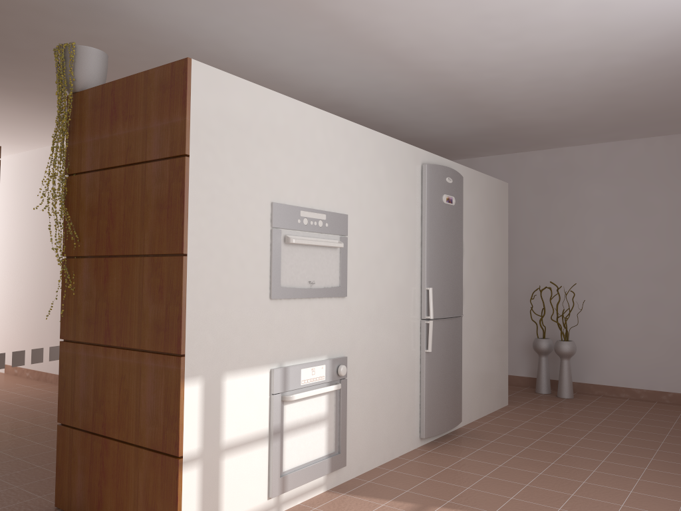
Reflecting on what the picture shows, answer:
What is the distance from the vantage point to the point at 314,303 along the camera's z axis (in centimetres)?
303

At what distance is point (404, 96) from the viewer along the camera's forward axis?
4475mm

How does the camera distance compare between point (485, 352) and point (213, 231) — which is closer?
point (213, 231)

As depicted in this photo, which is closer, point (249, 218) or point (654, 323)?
point (249, 218)

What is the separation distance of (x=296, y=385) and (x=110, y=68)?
100 inches

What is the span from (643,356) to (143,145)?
5.03m

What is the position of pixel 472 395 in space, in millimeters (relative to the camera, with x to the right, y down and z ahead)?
(1041, 1104, 4650)

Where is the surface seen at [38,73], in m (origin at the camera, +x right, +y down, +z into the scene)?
(-2.07, -1.25, 4.05)

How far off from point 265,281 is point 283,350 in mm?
362

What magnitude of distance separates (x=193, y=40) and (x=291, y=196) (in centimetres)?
128

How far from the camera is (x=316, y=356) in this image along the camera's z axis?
304 centimetres

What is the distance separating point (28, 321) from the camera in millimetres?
6428

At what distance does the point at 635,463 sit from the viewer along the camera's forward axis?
3622 mm

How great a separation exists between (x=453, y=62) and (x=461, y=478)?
2521 millimetres

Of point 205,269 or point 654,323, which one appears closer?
point 205,269

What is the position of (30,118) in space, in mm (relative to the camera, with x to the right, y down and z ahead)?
(-2744, -1211, 5228)

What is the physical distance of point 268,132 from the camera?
109 inches

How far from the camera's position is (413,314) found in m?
3.88

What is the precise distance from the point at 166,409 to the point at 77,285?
0.83 m

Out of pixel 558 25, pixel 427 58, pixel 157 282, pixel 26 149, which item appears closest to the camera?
pixel 157 282

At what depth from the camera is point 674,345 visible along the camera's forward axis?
545 centimetres

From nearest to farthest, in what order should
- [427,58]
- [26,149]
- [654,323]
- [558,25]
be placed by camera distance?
[558,25] < [427,58] < [654,323] < [26,149]

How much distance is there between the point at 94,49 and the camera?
2855 millimetres
